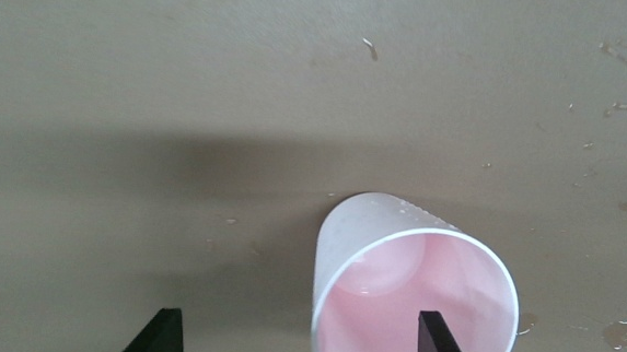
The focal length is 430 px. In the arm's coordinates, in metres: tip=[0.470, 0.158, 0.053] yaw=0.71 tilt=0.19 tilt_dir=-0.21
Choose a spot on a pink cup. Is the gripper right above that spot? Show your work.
Pink cup: pixel (396, 315)
Spot straight below the gripper: (295, 253)
Error right in the image ≈ 0.049 m
Error up in the image ≈ -0.026 m
Image right, in the arm's axes = (cos(yaw), sin(yaw)) = (cos(0.71), sin(0.71)) = (0.758, 0.652)
Image up, in the arm's axes = (-sin(yaw), cos(yaw)) = (-0.652, 0.758)
Move = error right × image right + error up × image up = 0.049 × (0.758, 0.652) + (-0.026) × (-0.652, 0.758) = (0.054, 0.012) m
Goal = tip + move = (0.470, 0.158) + (0.054, 0.012) = (0.524, 0.170) m
Length of the move = √(0.054² + 0.012²) = 0.055 m
Lined up (within 0.02 m)? 0.055 ≥ 0.02, so no
